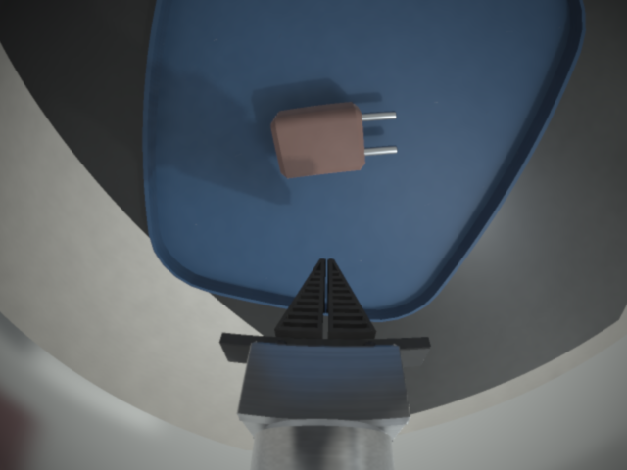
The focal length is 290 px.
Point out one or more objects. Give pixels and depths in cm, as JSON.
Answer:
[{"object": "tray", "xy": [372, 58], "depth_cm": 12.4}, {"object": "charger", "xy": [324, 139], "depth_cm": 13.1}]

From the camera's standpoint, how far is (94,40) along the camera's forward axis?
4.36 inches

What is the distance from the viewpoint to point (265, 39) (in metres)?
0.120

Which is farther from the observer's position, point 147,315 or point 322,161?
point 147,315

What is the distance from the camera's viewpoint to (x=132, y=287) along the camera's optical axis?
4.733 feet

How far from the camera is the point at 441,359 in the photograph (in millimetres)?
320

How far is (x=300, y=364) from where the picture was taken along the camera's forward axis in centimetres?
9.4

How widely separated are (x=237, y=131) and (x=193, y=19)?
0.069 m

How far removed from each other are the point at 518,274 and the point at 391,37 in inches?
9.15

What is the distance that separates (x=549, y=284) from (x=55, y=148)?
5.376 ft

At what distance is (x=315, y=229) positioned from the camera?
0.192 metres

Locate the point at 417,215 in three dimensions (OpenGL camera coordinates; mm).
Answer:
(69, 13, -183)

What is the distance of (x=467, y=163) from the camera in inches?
6.19

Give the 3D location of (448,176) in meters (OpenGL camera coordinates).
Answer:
(0.083, 0.036, -0.164)

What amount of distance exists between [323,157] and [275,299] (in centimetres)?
13.3

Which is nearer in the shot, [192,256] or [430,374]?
[192,256]

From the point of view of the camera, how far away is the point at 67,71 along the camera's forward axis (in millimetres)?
119
